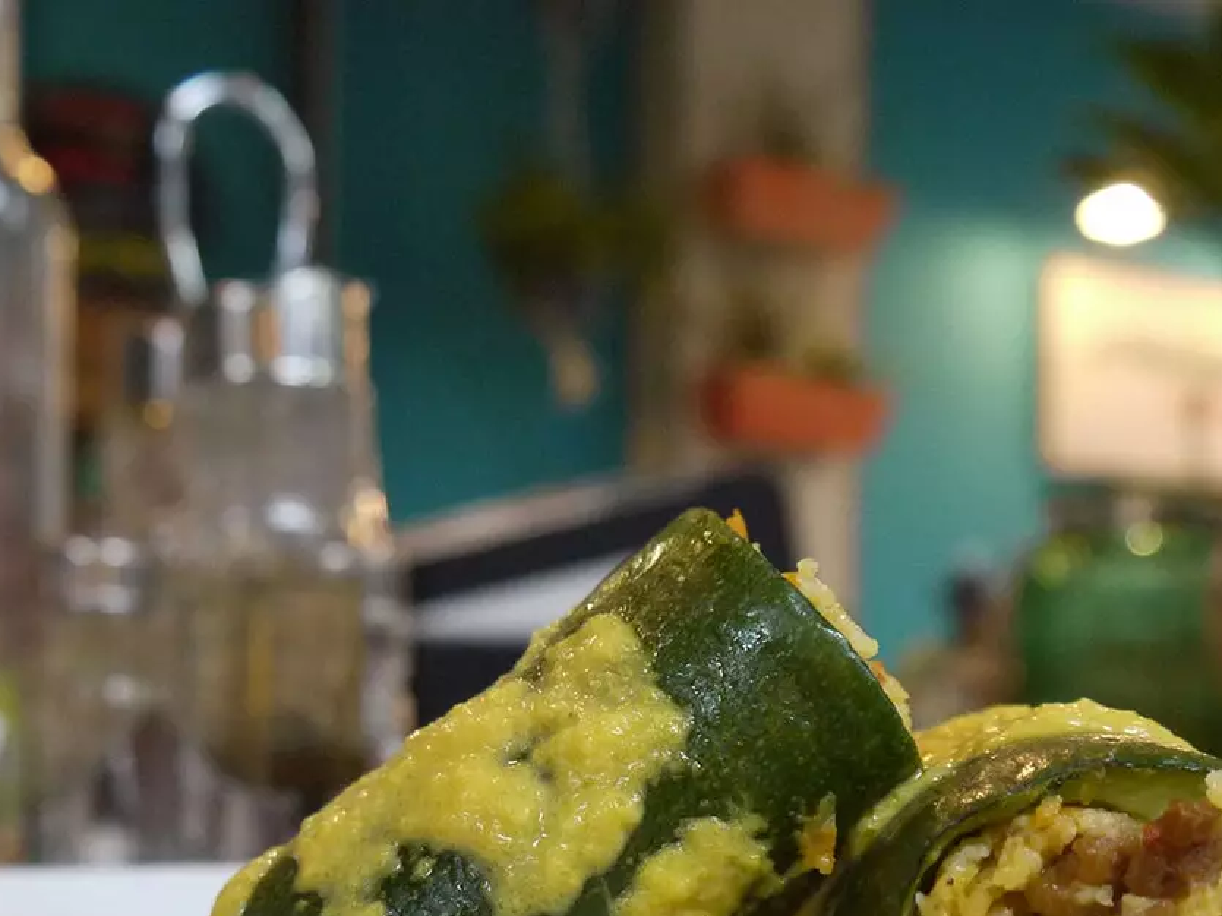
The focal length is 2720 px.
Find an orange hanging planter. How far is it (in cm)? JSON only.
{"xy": [799, 204], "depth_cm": 246.6}
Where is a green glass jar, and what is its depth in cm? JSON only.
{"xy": [1134, 609], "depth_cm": 102.2}
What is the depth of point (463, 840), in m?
0.562
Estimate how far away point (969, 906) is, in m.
0.540
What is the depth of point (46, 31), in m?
2.027
